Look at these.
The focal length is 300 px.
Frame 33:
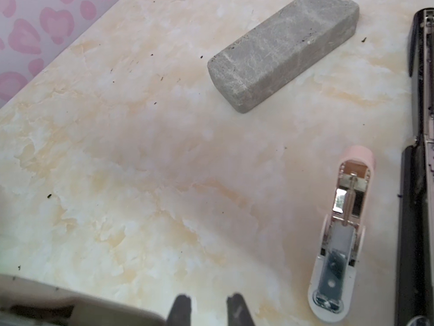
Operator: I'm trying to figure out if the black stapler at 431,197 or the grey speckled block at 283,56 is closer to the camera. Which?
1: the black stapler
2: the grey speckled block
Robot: 1
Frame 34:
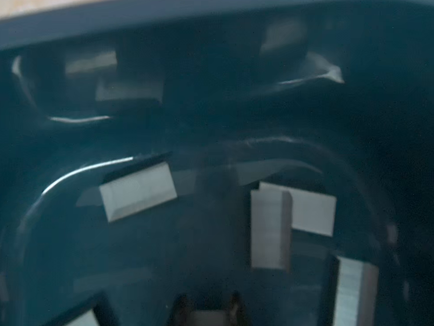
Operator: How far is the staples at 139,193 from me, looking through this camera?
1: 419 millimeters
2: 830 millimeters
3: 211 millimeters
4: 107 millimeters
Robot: 4
